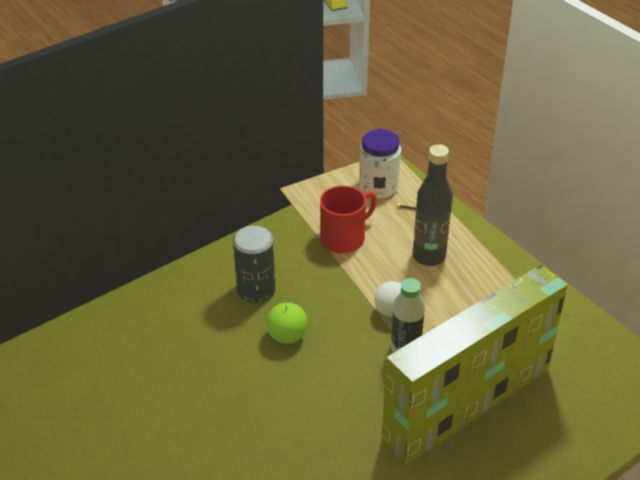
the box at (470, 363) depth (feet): 4.7
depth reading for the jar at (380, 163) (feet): 6.1
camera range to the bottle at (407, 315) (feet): 5.1
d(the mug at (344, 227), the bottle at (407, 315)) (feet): 0.9
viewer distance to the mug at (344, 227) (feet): 5.8
